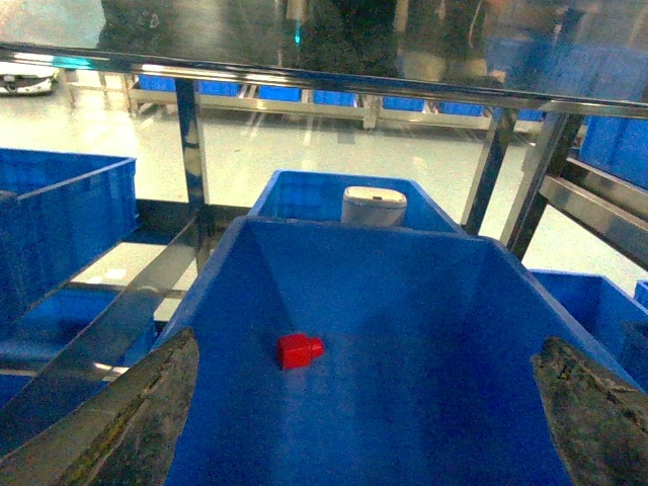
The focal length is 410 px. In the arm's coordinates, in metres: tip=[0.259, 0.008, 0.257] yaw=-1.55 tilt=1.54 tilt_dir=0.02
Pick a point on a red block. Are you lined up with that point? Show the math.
Red block: pixel (299, 350)
Going straight down, the gripper lands: below the image
Error right in the image ≈ -0.034 m
Error up in the image ≈ 0.299 m
Image right, in the arm's axes = (cos(yaw), sin(yaw)) = (cos(-1.55), sin(-1.55)) = (0.021, -1.000)
Image up, in the arm's axes = (-sin(yaw), cos(yaw)) = (1.000, 0.021)
Move = error right × image right + error up × image up = -0.034 × (0.021, -1.000) + 0.299 × (1.000, 0.021) = (0.298, 0.040) m
Target = tip + move = (0.259, 0.008) + (0.298, 0.040) = (0.557, 0.048) m
Distance to move = √(0.298² + 0.040²) = 0.301 m
Lined up (within 0.02 m)? 0.301 ≥ 0.02, so no
